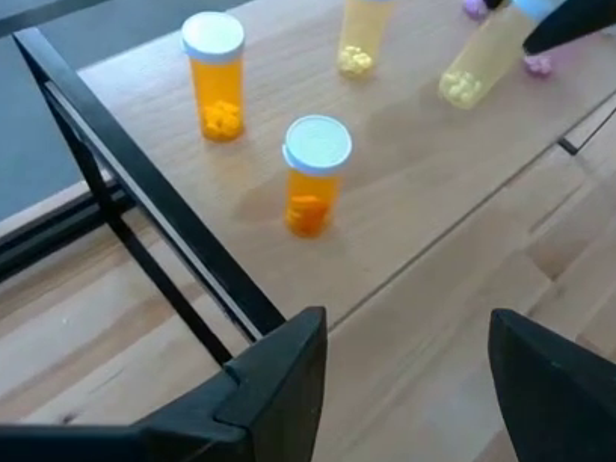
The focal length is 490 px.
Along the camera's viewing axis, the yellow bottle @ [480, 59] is 0.270 m out.
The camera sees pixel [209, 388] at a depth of 0.069 m.
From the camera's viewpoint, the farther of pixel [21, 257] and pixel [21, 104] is pixel [21, 104].
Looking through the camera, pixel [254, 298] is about 0.190 m away.
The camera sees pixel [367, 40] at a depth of 0.279 m.
